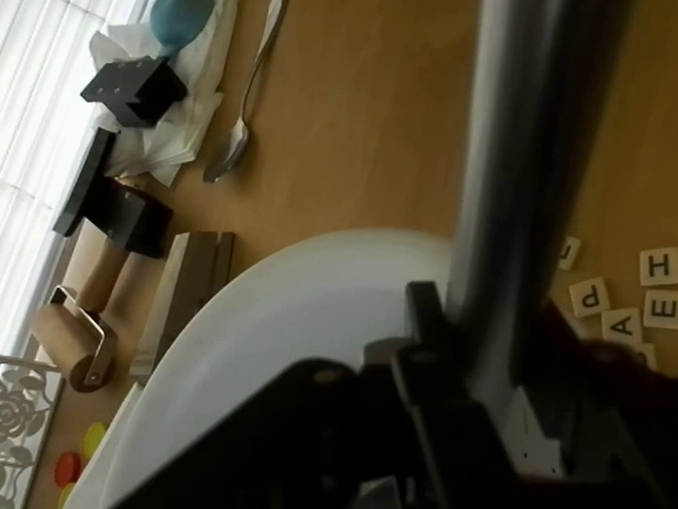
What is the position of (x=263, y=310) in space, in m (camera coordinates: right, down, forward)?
(-0.033, 0.025, 0.297)

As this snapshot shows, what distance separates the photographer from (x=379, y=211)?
47.7 cm

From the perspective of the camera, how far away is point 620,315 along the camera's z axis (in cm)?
34.1

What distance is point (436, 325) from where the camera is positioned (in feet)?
0.466

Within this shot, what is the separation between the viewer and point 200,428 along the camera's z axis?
32.3 cm

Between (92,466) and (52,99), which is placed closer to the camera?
(92,466)

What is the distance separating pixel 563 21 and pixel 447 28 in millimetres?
423

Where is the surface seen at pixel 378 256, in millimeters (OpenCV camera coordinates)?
(15, 1, 249)

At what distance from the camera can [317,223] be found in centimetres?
51.8

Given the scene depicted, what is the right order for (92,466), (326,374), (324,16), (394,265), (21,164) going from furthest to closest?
1. (21,164)
2. (324,16)
3. (92,466)
4. (394,265)
5. (326,374)

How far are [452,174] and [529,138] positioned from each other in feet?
1.138

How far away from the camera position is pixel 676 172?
34.5 centimetres

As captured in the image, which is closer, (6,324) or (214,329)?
(214,329)

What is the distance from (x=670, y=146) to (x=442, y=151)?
148 millimetres

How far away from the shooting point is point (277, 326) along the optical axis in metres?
0.296

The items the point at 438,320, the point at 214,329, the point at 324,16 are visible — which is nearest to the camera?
the point at 438,320

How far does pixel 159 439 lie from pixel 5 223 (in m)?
0.528

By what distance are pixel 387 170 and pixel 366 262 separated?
240 mm

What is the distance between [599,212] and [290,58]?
339 mm

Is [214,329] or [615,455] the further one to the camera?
[214,329]

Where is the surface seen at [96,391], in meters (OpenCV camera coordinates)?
(-0.230, 0.130, 0.648)

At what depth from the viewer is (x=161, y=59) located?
2.090 ft

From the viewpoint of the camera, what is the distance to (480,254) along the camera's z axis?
0.402 feet
